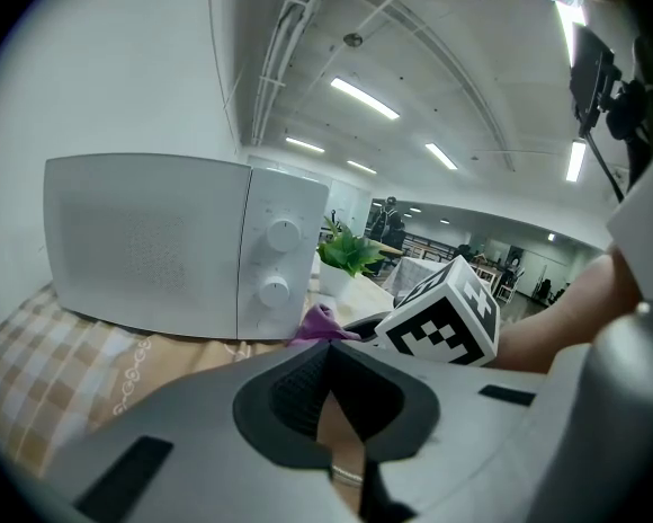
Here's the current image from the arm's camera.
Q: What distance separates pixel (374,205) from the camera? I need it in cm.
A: About 577.8 centimeters.
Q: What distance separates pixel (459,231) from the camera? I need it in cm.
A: About 425.4 centimeters.
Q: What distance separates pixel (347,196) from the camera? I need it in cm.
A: About 556.4 centimeters.
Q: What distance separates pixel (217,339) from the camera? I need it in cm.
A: About 22.8 centimeters.
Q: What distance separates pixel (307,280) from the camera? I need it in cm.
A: About 23.8 centimeters.
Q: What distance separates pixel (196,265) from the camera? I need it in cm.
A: About 17.9 centimeters.
